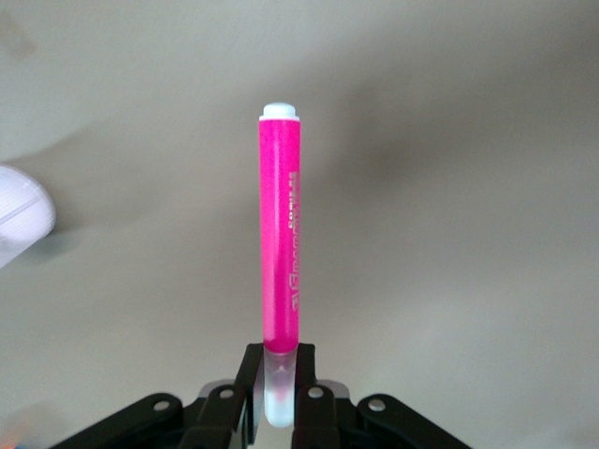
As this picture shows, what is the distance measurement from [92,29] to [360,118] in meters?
0.22

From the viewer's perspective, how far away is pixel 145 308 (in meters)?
0.41

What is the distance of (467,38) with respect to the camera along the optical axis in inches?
10.30

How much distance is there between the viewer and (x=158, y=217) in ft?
1.15

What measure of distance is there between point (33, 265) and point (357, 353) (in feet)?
1.22

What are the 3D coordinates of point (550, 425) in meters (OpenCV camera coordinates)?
(0.330, 0.261, 0.478)

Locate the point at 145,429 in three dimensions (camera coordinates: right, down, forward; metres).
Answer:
(-0.044, 0.056, 0.100)

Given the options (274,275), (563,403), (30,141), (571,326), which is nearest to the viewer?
(274,275)

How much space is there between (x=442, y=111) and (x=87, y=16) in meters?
0.28

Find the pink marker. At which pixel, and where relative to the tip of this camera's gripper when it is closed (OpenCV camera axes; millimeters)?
(281, 248), offset (3, -55, -33)

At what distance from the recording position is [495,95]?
0.28m

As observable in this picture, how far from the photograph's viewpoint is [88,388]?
488 mm

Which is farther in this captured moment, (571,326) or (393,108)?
(571,326)

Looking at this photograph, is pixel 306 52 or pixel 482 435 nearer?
pixel 306 52

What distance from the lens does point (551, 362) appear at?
0.42 meters

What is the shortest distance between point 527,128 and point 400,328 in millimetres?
237

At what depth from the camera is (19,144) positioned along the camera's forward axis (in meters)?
0.32

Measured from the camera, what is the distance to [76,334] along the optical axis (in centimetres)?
43.6
